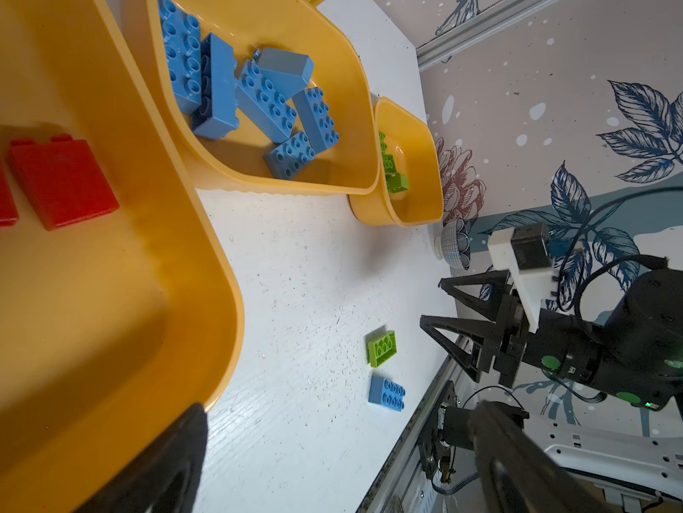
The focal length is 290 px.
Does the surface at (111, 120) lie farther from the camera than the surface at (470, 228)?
no
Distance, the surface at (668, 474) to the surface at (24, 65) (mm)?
719 mm
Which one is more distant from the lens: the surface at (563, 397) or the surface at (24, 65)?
the surface at (563, 397)
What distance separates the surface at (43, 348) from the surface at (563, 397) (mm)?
934 mm
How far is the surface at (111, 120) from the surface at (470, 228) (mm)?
777 mm
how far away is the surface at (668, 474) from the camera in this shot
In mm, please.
375 mm
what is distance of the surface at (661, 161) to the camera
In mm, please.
550 mm
